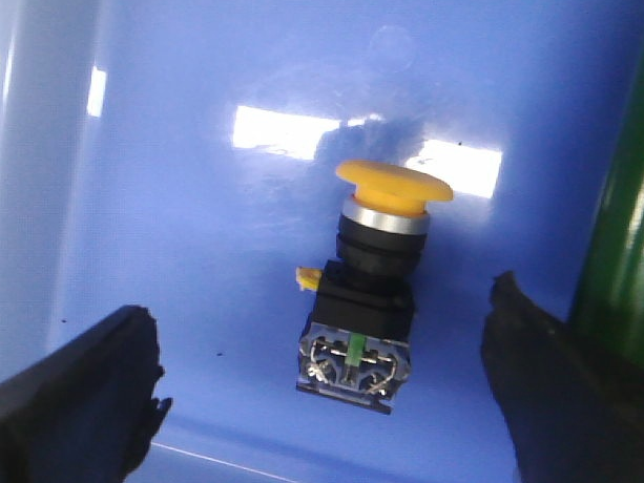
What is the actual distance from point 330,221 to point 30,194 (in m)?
0.110

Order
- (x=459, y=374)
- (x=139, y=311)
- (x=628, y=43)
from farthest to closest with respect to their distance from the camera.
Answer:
(x=459, y=374), (x=628, y=43), (x=139, y=311)

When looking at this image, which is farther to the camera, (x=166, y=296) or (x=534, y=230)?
(x=166, y=296)

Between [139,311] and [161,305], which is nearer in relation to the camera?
[139,311]

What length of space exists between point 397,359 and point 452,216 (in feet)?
0.183

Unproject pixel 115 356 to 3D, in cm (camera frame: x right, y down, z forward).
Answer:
(-3.5, 1.9, 8.9)

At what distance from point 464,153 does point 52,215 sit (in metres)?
0.157

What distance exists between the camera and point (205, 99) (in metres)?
0.194

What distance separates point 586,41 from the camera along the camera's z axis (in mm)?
174

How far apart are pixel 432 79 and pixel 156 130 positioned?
0.347ft

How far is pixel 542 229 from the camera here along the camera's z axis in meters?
0.186

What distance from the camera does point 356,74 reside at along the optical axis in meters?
0.186

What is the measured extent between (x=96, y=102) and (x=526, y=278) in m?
0.175

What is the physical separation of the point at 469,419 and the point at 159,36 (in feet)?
0.613

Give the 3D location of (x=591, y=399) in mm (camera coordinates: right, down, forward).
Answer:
(38, 22, 75)

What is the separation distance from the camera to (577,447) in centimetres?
7.9

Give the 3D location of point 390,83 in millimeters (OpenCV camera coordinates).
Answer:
(25, -57, 185)

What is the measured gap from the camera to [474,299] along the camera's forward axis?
0.637ft

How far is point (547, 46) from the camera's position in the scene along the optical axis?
176 mm

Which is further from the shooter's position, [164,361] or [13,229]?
[164,361]

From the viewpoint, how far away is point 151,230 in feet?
0.668

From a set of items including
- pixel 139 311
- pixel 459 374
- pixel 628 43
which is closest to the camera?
pixel 139 311

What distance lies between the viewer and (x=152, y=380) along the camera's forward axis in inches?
4.20
